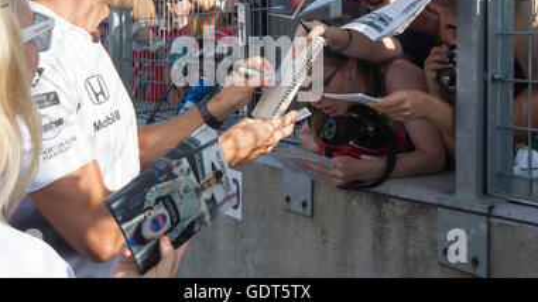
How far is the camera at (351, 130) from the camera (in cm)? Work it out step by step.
Endpoints: (323, 122), (391, 131)
Real size ~ 29.1 cm
Size in pixels = sqrt((391 - 323)**2 + (131 - 122)**2) = 69 px
Focal length ~ 560 px
Distance = focal length * real size / size in pixels = 560 * 29.1 / 69 = 236.2 cm
